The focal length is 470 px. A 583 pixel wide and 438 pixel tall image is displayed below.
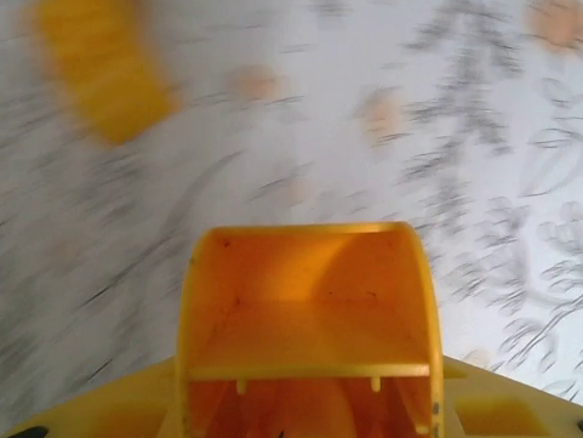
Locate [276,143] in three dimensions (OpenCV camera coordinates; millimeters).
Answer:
(-5, -26, 165)

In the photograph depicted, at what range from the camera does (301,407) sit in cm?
6.5

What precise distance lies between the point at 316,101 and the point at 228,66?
0.116 feet

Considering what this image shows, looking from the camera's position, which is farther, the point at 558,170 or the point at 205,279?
the point at 558,170

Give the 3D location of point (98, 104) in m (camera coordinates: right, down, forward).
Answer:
(-0.065, -0.038, 0.158)

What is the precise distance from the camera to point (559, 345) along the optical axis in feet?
0.485

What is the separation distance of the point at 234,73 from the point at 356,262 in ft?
0.363

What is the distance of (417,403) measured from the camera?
0.207 ft

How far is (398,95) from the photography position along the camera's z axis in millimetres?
159

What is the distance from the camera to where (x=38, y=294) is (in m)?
0.177

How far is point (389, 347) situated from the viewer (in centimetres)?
6.3

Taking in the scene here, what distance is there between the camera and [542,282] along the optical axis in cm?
14.9

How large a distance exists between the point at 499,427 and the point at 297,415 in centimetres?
3.0

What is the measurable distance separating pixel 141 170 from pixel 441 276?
11.2cm

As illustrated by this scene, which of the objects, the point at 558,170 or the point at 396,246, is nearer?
the point at 396,246

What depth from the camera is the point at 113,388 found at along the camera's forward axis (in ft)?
0.248

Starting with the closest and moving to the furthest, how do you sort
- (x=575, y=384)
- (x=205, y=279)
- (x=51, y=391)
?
1. (x=205, y=279)
2. (x=575, y=384)
3. (x=51, y=391)

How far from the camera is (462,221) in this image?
0.154 m

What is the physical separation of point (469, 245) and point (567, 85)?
0.062 m

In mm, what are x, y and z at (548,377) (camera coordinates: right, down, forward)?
(81, 50, 148)

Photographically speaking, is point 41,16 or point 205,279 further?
point 41,16

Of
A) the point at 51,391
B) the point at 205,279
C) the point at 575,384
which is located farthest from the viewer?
the point at 51,391
